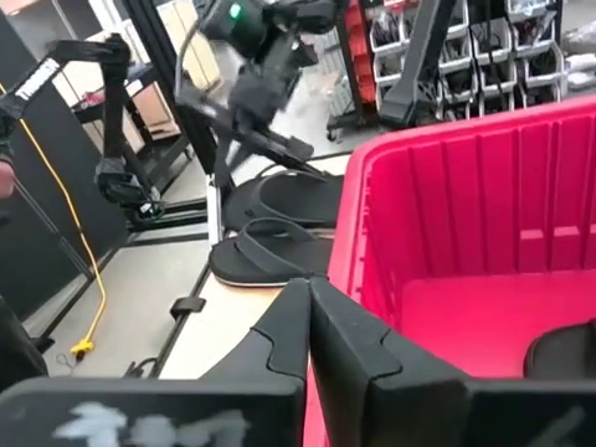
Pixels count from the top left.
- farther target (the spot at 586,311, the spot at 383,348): The spot at 586,311.
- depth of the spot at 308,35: 495 mm.
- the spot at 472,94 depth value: 2140 mm.
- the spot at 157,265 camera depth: 2305 mm.
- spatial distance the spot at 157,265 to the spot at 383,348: 2404 mm.
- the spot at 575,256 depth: 464 mm.
